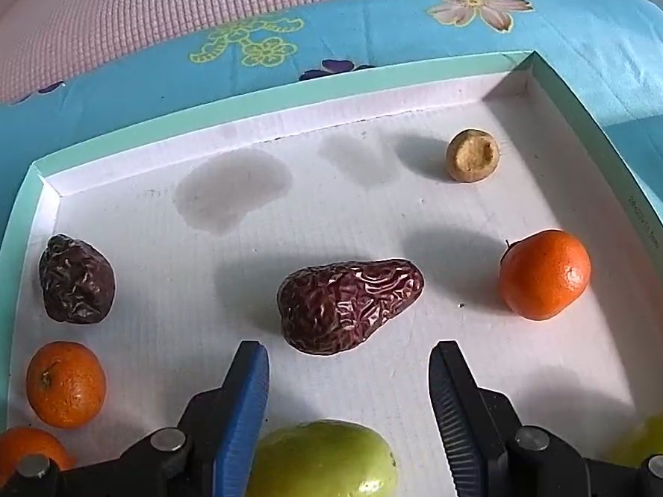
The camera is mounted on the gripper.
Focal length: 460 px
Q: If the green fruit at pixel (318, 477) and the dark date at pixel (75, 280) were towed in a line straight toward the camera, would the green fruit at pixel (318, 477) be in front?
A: yes
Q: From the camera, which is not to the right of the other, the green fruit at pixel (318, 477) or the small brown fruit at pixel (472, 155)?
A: the green fruit
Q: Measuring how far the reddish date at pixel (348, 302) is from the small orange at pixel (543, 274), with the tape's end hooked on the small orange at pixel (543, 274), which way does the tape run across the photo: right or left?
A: left
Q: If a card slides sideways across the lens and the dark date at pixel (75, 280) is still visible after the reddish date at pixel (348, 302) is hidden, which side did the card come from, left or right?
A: right
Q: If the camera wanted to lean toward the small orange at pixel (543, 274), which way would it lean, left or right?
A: right
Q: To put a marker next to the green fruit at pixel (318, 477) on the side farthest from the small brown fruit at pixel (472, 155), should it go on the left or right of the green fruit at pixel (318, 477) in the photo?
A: left
